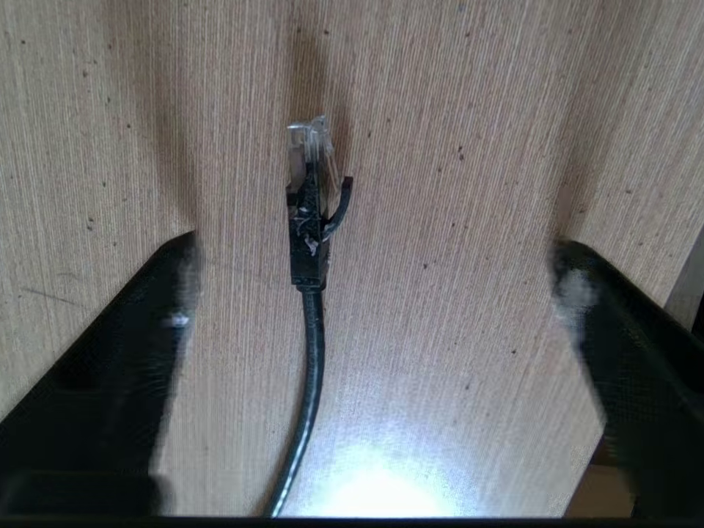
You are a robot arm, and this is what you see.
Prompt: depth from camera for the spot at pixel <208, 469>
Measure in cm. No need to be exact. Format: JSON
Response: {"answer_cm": 18}

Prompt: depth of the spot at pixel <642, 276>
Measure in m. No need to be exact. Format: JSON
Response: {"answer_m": 0.13}

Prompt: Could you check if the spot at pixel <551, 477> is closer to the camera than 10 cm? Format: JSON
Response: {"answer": false}

